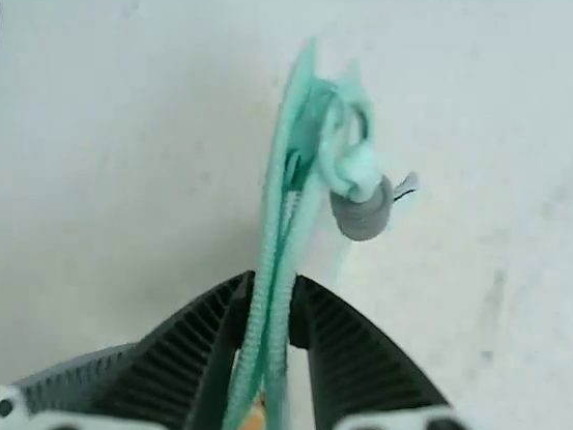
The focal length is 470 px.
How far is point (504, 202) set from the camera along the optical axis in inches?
11.64

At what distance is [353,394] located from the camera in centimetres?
8.9

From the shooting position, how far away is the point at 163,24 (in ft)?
1.207

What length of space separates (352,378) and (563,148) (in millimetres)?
267

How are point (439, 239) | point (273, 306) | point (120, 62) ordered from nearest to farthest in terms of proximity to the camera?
point (273, 306), point (439, 239), point (120, 62)

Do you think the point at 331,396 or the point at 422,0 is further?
the point at 422,0

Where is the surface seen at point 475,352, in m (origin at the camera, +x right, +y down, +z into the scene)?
(0.115, 0.084, 0.284)

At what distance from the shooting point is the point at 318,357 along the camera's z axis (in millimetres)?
102

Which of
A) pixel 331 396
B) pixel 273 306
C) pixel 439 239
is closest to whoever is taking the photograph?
pixel 331 396

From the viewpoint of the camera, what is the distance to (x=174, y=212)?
0.339m

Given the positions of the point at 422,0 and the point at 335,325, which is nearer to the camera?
the point at 335,325

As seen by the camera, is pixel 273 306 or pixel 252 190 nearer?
pixel 273 306

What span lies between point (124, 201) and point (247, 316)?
254 millimetres

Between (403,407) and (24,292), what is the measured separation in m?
0.346

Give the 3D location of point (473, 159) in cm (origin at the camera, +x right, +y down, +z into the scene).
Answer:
(12.1, -3.6, 30.4)

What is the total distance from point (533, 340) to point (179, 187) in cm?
25.3

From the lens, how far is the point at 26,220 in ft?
1.192

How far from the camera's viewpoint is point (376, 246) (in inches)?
12.02

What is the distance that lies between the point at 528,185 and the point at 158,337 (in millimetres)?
266

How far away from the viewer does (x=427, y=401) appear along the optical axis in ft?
0.283

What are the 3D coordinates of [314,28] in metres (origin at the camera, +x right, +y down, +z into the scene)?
(0.020, -0.135, 0.341)

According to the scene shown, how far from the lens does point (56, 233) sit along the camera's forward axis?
356mm

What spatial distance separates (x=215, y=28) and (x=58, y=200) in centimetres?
17.8
